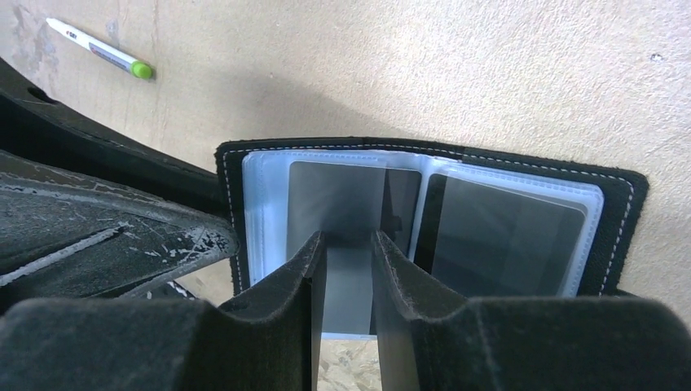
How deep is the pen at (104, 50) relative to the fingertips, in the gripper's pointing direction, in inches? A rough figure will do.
6 inches
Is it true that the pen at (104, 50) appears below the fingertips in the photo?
no
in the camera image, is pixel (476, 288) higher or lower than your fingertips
lower
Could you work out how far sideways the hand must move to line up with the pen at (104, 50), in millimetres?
left by 166 millimetres
